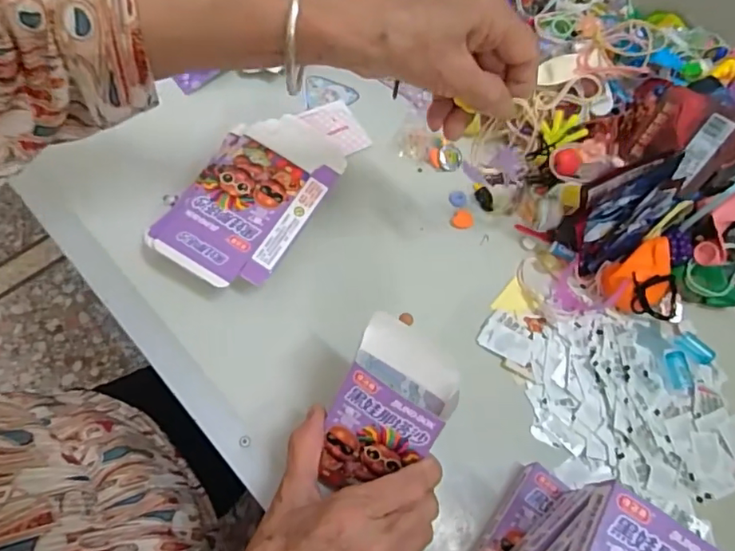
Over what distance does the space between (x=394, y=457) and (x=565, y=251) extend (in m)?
0.242

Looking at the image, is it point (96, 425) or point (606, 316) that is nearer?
point (96, 425)

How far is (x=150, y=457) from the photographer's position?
1.383 feet

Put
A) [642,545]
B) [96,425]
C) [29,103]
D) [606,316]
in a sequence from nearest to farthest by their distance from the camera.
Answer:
[642,545] → [29,103] → [96,425] → [606,316]

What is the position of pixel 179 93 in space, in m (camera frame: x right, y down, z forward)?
(-0.179, -0.173, 0.510)

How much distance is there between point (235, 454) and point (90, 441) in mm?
112

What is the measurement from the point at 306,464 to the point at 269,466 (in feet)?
0.172

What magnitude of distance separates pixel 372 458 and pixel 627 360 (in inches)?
8.83

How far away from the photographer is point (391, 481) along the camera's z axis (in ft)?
1.009

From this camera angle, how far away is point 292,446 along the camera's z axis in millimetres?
339

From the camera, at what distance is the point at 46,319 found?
104.2 cm

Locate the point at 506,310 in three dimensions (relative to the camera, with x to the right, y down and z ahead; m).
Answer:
(0.114, 0.029, 0.447)

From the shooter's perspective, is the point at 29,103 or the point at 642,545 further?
the point at 29,103

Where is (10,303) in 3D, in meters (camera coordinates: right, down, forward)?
(-0.699, 0.055, 1.046)

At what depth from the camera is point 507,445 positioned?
0.404 meters

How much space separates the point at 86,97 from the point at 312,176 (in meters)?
0.179

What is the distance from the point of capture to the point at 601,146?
0.470 meters

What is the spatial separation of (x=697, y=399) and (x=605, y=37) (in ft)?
1.051

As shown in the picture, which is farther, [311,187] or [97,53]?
[311,187]

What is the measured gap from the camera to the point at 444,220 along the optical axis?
48.3cm

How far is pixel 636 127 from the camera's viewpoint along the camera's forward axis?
18.91 inches

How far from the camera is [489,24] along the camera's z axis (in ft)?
0.960

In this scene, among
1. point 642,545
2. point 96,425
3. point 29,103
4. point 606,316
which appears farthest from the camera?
point 606,316
